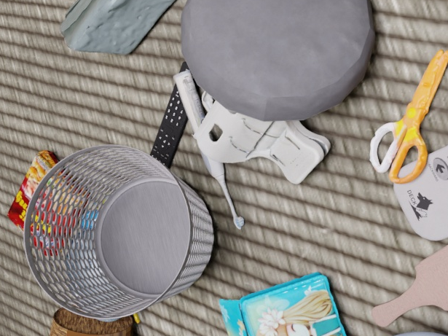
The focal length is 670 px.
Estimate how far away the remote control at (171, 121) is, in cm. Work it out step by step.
Edges: (176, 85), (151, 155)
Actual size across the line of sight ≈ 8.7 cm
Apparent size = √((176 − 151)² + (155 − 85)²) = 74 px
Distance = focal length × actual size / apparent size = 670 × 8.7 / 74 = 78.8 cm
